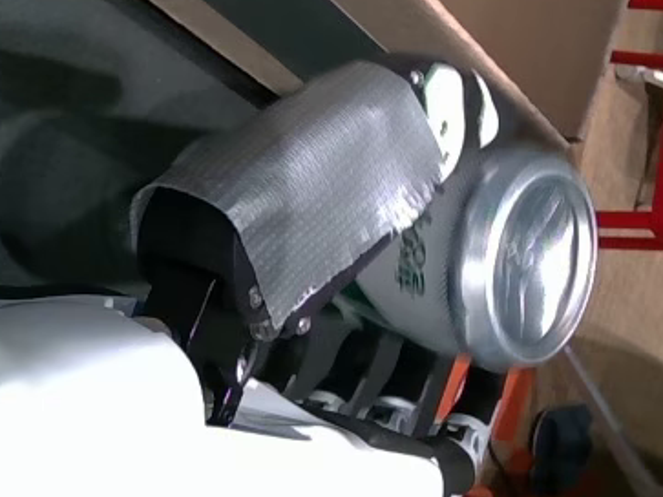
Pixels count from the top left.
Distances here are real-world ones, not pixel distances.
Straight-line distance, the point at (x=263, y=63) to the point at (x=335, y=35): 37 millimeters.
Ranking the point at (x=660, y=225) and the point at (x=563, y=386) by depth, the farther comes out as the point at (x=563, y=386).
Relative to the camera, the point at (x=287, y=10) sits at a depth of 206 millimeters.
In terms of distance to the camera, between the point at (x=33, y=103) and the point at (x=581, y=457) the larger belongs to the point at (x=581, y=457).
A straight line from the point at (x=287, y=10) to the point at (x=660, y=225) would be 972 millimeters long.
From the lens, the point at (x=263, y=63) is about 242 millimeters away.
